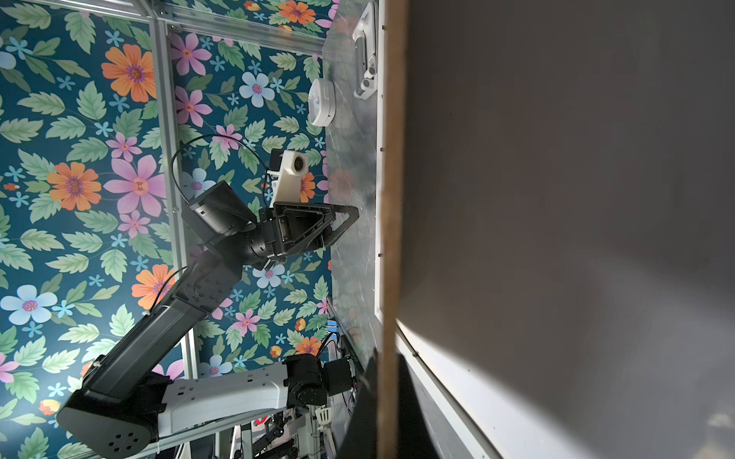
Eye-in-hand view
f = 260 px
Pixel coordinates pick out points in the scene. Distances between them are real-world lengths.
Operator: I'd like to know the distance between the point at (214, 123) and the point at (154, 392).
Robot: 60.2 cm.
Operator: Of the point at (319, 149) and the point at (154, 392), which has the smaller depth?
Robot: The point at (154, 392).
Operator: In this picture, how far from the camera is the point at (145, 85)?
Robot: 63.9 cm.
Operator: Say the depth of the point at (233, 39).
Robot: 69.7 cm.
